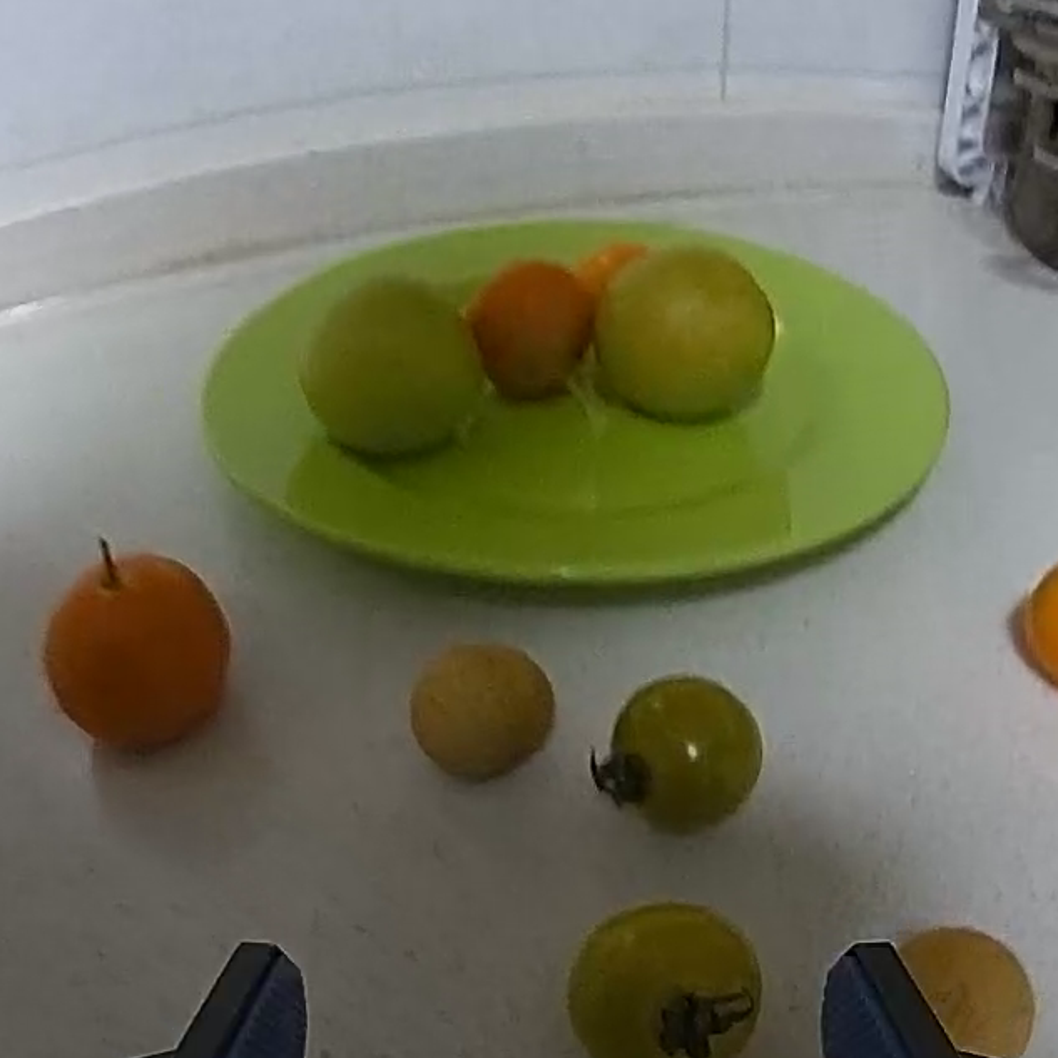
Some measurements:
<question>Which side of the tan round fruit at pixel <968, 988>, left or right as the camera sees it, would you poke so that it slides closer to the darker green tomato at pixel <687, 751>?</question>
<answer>Right</answer>
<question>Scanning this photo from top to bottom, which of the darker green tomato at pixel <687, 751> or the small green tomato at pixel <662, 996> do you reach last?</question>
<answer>The small green tomato</answer>
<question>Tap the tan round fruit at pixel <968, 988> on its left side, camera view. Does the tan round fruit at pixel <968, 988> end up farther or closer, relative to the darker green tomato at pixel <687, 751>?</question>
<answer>Farther</answer>
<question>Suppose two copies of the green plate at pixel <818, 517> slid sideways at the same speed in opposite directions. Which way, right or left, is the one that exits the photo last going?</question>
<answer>Left</answer>
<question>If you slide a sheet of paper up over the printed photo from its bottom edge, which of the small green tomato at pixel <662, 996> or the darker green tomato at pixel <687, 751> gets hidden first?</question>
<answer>The small green tomato</answer>
